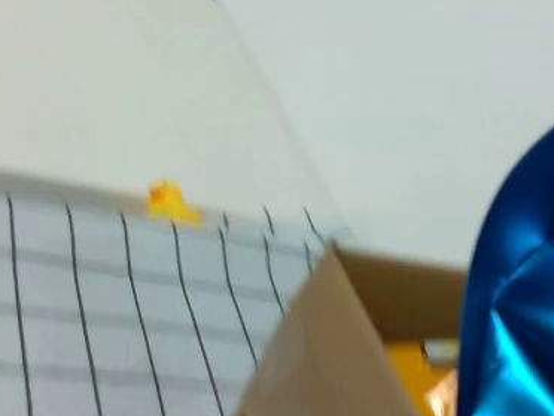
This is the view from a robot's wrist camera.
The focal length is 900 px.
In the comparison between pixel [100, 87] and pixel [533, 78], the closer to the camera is pixel [533, 78].
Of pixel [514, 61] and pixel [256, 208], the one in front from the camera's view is pixel [514, 61].
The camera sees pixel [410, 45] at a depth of 76.1 cm.
